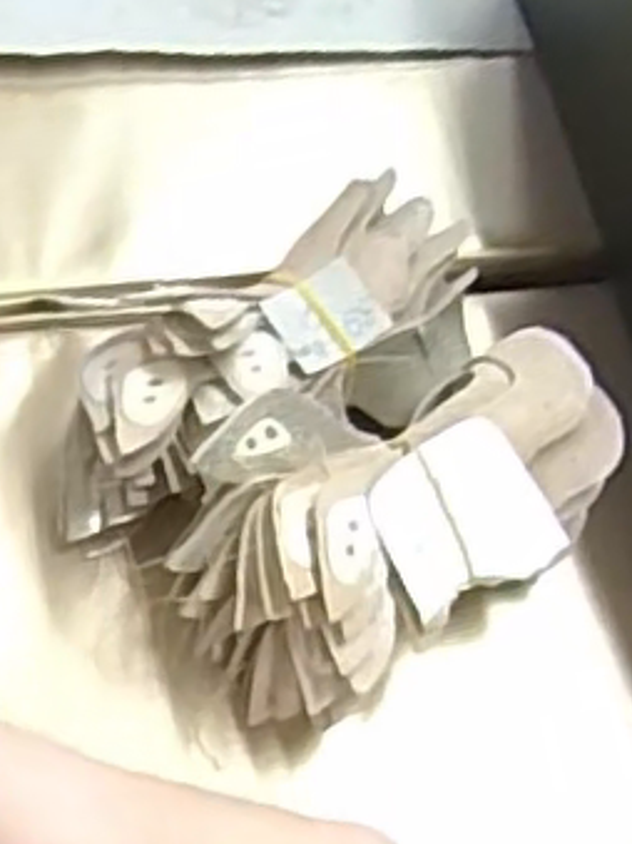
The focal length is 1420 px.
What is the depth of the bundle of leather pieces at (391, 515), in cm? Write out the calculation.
Endpoints: (195, 645), (589, 366)
Actual span ~ 14.3 cm
Apparent span = sqrt((589 - 195)**2 + (645 - 366)**2) = 483 px
Depth = focal length * actual span / apparent span = 1420 * 14.3 / 483 = 42.0 cm
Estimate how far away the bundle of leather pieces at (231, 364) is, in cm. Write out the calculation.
Endpoints: (59, 513), (469, 226)
Actual span ~ 15.6 cm
Apparent span = sqrt((469 - 59)**2 + (513 - 226)**2) = 500 px
Depth = focal length * actual span / apparent span = 1420 * 15.6 / 500 = 44.3 cm
